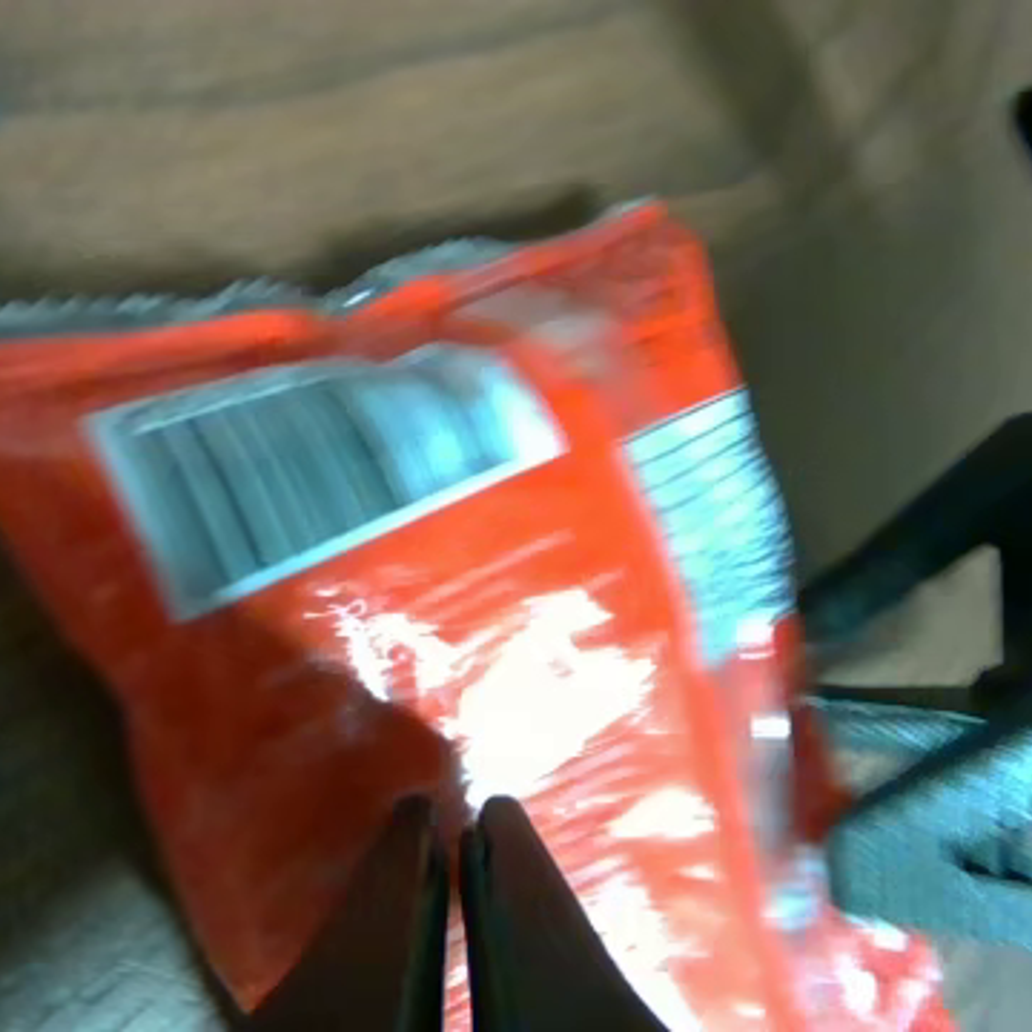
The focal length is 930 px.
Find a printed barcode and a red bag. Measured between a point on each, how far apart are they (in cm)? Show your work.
Printed barcode: pixel (276, 462), depth ≈ 9.1 cm
Red bag: pixel (385, 511), depth ≈ 9.4 cm
Gap across the image ≈ 1.1 cm
Depth gap = 9.4 − 9.1 = 0.3 cm
Total distance = √(gap across the image² + depth gap²) = √(1.1² + 0.3²) = 1.1 cm
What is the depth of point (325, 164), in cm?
12.6
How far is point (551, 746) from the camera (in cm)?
10.5
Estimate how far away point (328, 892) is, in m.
0.096
